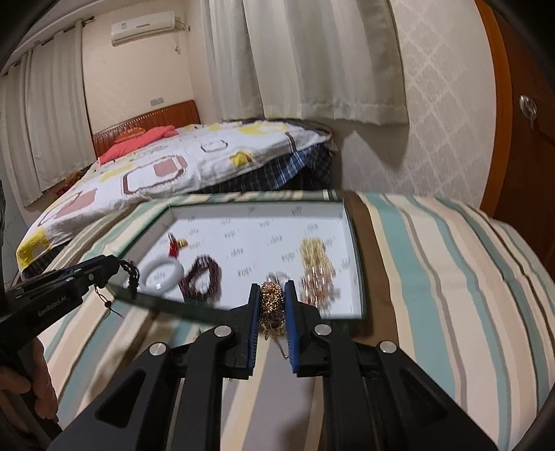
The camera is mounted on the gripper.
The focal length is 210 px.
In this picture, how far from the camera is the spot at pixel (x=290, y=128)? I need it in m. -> 0.921
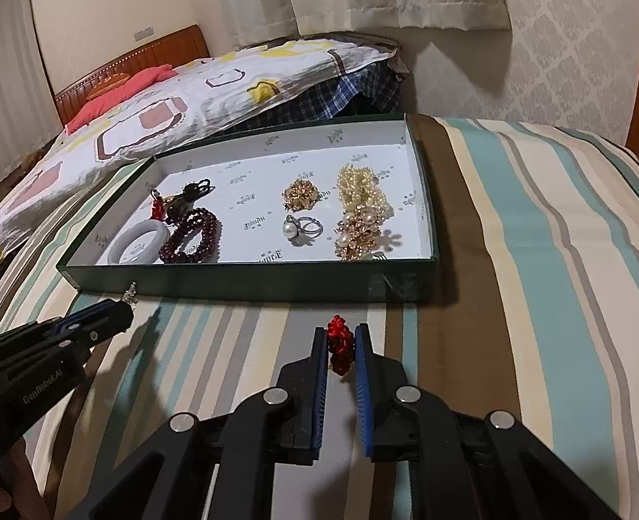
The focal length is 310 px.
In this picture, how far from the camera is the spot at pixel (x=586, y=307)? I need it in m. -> 0.131
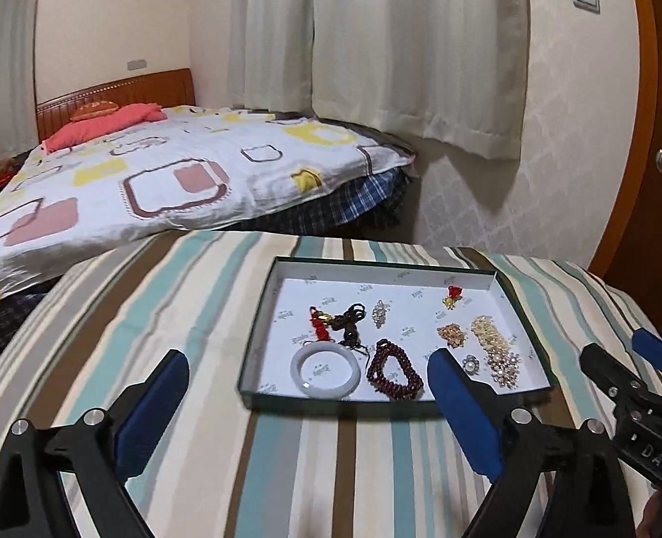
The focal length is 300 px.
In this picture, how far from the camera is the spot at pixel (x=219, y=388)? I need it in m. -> 0.271
